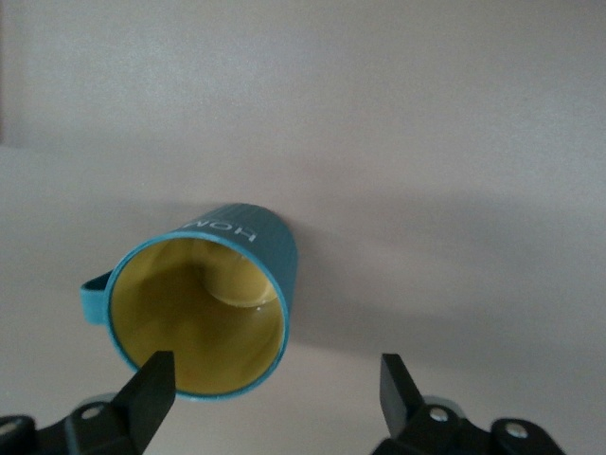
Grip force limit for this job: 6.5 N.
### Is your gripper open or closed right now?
My gripper is open, with a wide gap between its two fingers.

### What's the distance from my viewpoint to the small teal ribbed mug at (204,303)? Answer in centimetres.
Roughly 24.0cm.

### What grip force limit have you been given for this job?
6.5 N

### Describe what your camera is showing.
A teal mug with a yellow interior sits on a plain pale surface with its opening facing the camera, and two black gripper fingers show at the bottom edge.

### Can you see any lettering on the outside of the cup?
Yes, pale lettering.

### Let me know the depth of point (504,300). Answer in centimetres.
Roughly 24.3cm.

